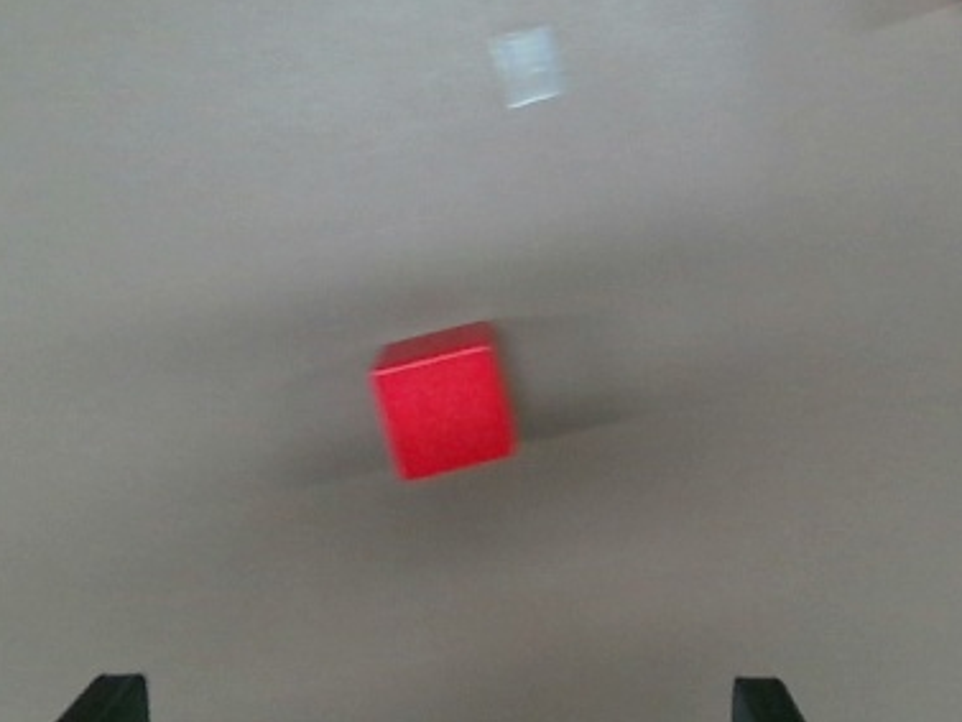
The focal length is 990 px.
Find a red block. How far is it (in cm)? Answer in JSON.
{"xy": [437, 381], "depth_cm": 40.0}
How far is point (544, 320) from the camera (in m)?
0.444
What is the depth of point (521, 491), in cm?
46.0
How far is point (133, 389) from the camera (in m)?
0.444
